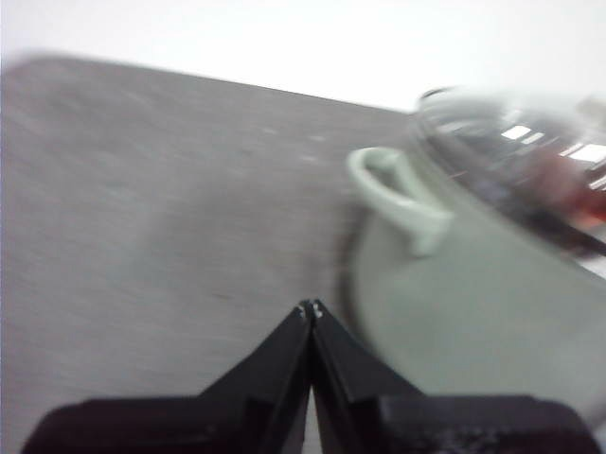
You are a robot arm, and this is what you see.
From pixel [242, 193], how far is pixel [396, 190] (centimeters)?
21.4

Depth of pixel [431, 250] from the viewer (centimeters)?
21.2

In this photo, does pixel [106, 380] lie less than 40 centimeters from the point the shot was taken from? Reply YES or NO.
YES

